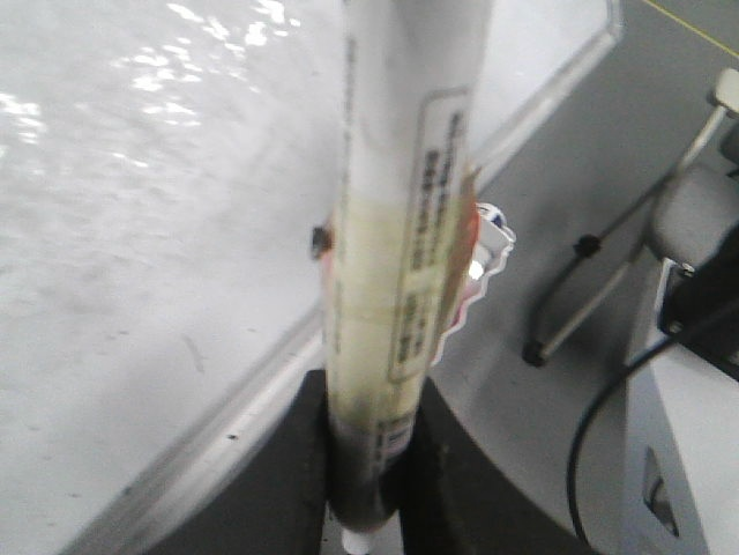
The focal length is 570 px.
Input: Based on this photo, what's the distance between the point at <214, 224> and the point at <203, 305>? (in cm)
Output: 2.4 cm
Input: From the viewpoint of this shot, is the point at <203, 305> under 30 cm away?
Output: Yes
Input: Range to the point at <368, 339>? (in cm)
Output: 8.2 cm
